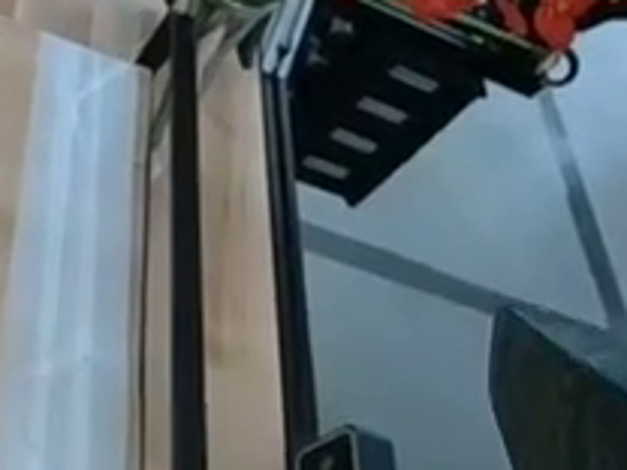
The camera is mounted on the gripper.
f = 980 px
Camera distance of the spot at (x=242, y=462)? Around 506 millimeters.
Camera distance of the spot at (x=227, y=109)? Around 654 millimeters.
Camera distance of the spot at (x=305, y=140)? Around 903 millimeters.
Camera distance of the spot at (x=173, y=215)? Around 324 millimeters.
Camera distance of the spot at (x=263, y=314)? Around 571 millimeters.
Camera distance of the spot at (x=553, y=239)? Around 2546 millimeters.
